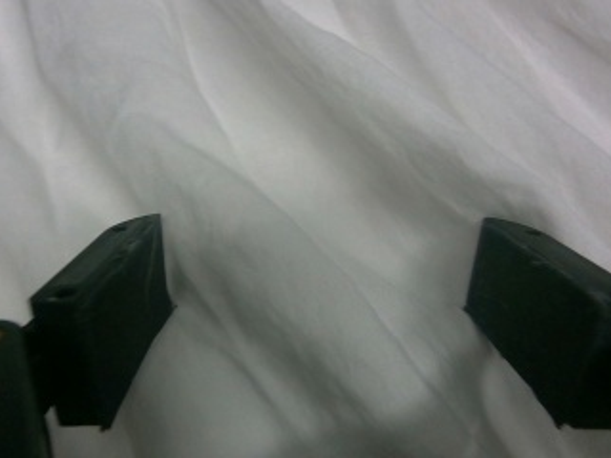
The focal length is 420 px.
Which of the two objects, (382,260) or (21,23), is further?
(21,23)

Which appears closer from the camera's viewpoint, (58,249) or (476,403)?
(476,403)

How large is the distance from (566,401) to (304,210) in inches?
3.33

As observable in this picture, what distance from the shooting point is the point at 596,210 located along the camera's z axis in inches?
5.50

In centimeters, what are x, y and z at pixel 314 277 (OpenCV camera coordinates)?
(0.2, 1.4, 12.1)

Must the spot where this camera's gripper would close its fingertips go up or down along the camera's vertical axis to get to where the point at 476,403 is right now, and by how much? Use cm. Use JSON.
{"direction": "down", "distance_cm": 3.8}

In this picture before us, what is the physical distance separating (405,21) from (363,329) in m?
0.12

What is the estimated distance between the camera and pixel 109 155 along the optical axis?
0.15m

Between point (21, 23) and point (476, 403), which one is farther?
point (21, 23)

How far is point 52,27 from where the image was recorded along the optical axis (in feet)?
0.56

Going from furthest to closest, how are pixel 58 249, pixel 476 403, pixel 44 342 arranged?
pixel 58 249 → pixel 476 403 → pixel 44 342

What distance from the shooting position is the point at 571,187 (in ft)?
0.46

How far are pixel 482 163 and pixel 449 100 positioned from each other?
0.04m

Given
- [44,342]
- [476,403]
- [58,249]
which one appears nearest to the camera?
[44,342]

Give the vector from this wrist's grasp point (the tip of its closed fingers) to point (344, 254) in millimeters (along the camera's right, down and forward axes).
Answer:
(9, 0, 16)

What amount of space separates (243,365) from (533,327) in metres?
0.08

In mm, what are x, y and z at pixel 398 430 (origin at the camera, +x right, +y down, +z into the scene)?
(23, 50, 104)

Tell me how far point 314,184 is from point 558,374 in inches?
3.53

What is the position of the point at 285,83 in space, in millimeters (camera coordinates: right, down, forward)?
(-8, -56, 158)

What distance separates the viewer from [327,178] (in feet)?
0.48

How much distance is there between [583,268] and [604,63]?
12.1 centimetres

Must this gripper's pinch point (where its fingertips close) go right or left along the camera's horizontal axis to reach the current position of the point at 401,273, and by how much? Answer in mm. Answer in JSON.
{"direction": "right", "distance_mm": 26}

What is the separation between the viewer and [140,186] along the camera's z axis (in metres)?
0.15

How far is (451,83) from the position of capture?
0.16 m

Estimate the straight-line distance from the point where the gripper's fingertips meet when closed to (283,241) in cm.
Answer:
1.6

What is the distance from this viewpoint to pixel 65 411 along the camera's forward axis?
73mm

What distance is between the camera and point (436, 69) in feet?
0.52
